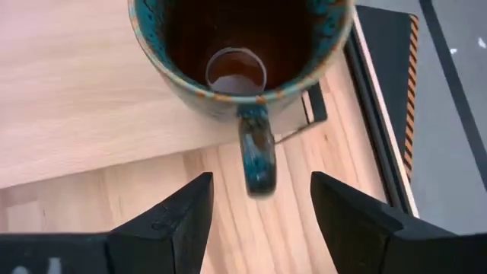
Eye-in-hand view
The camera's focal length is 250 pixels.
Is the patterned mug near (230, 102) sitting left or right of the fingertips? Left, as far as I can tell.
